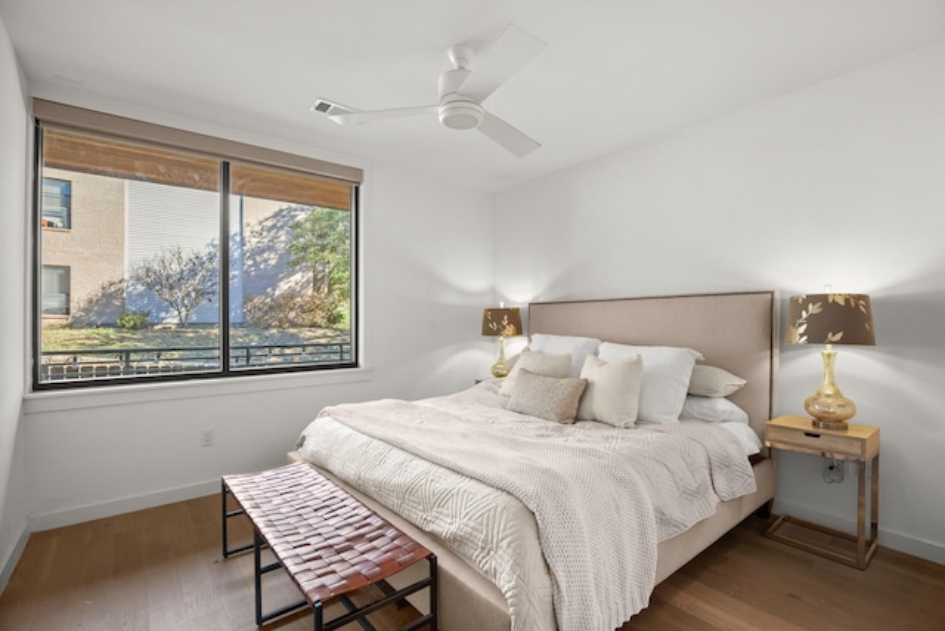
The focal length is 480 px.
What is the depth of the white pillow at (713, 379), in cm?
280.3
